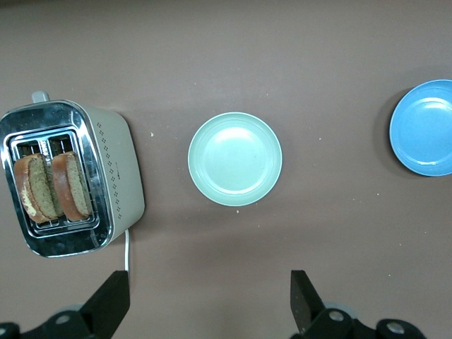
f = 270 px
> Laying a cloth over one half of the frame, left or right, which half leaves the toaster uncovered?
right
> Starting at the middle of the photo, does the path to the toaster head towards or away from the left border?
towards
